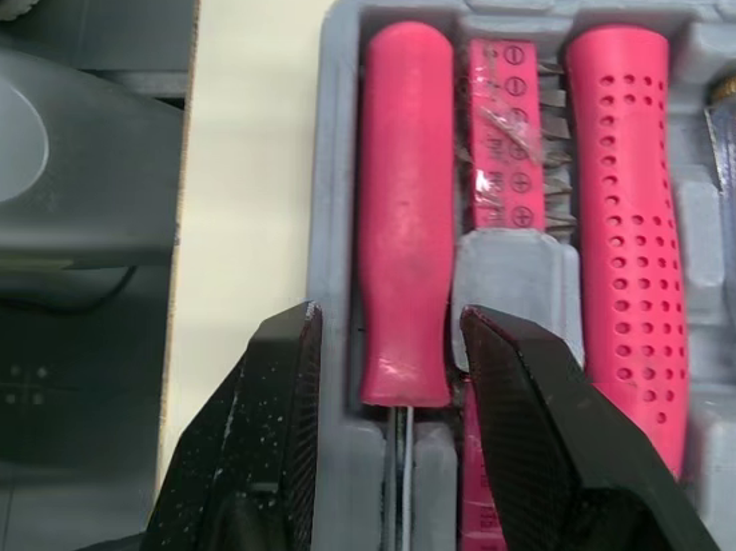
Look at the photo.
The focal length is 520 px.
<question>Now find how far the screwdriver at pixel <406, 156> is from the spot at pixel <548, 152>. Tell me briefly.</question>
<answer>Best guess: 3.7 centimeters.</answer>
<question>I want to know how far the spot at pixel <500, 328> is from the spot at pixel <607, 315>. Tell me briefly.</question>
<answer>I'd say 4.0 centimeters.</answer>
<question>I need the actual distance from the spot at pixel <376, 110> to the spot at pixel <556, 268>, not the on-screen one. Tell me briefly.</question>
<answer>That's roughly 5.2 centimeters.</answer>
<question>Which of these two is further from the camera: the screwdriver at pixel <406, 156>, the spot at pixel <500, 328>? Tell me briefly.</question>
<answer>The screwdriver at pixel <406, 156> is further.</answer>
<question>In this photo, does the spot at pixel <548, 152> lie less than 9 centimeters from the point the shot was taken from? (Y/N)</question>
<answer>N</answer>
